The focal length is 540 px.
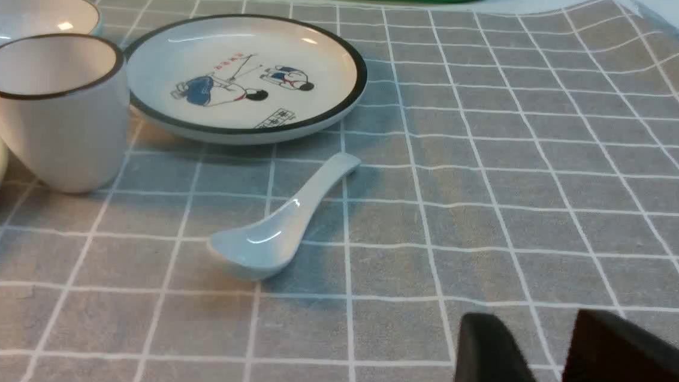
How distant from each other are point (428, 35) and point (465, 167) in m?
0.214

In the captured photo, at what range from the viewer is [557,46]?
21.43 inches

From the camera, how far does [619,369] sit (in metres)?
0.093

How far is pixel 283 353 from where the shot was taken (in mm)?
257

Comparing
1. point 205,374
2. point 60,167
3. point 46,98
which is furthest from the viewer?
point 60,167

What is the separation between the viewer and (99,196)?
33.4 centimetres

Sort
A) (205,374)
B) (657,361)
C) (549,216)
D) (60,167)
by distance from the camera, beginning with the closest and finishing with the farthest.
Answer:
(657,361)
(205,374)
(60,167)
(549,216)

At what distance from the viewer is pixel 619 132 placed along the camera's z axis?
430mm

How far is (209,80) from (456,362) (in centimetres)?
38.8

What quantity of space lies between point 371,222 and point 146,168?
0.499ft

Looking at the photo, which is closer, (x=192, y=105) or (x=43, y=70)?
(x=43, y=70)

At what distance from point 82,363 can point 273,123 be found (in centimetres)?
21.2

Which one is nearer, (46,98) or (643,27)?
(46,98)

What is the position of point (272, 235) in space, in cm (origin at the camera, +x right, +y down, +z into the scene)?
(-3.8, 2.5, 30.5)

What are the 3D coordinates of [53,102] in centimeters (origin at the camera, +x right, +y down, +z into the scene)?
(-14.3, -4.4, 27.6)

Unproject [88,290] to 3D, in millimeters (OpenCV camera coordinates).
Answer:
(-129, 51, 279)

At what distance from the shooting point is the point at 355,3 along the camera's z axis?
0.593 metres

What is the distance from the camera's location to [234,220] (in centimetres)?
32.5

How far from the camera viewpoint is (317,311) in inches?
10.94

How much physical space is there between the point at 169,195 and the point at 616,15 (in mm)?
476

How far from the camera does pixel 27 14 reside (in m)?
0.456

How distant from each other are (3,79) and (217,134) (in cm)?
12.1

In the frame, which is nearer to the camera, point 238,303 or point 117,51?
point 238,303
